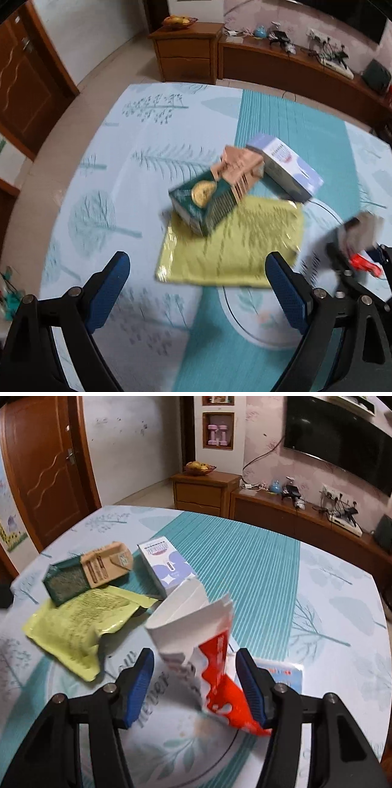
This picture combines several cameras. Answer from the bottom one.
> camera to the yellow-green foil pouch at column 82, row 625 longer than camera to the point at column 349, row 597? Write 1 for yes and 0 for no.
0
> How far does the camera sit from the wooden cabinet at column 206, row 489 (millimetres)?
1248 millimetres
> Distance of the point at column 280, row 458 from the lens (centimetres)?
117 centimetres
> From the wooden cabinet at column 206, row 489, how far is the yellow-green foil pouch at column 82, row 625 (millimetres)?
1383 millimetres
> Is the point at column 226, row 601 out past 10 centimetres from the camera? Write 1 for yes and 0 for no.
0
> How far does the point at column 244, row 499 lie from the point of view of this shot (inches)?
50 inches
